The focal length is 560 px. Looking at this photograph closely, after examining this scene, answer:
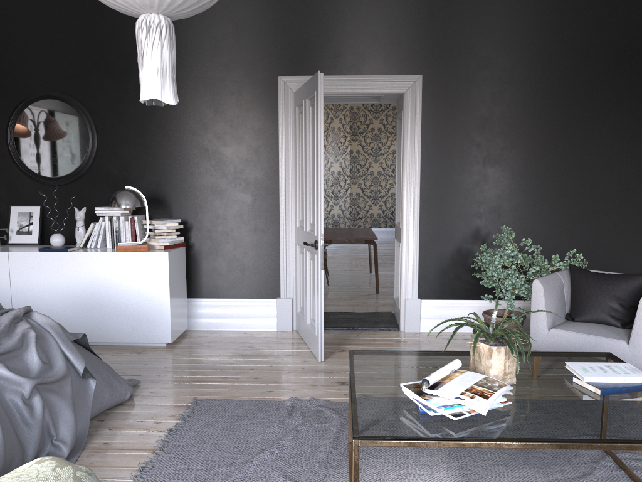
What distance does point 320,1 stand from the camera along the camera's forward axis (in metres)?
5.32

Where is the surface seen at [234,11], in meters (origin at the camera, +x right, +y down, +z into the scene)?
(-0.84, -2.32, 5.36)

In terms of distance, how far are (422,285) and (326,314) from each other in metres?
1.22

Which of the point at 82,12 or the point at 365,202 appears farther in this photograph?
the point at 365,202

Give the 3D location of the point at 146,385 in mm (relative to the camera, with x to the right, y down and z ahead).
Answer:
(-1305, 997, 4156)

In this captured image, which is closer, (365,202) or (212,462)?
(212,462)

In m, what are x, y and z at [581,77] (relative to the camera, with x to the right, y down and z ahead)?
(2.49, -1.67, 5.31)

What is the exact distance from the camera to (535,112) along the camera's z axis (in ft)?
17.6

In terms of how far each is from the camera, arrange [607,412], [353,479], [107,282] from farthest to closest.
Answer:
1. [107,282]
2. [607,412]
3. [353,479]

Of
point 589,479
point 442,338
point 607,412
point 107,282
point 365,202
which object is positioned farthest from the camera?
point 365,202

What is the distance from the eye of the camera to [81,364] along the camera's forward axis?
339 cm

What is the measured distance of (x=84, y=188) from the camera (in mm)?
5623

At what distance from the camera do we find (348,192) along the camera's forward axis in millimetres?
14493

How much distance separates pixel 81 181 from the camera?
5.61 meters

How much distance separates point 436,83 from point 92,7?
3.41 m

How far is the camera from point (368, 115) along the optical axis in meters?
14.3

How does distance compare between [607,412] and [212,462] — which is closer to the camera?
[607,412]

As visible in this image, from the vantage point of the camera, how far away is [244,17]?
5362 mm

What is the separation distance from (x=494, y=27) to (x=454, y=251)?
2.17 m

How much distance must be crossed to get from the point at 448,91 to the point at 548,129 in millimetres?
1042

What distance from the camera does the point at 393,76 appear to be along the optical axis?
5.36m

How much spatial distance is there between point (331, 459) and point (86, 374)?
1592 mm

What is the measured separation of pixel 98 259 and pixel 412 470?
3.45 meters
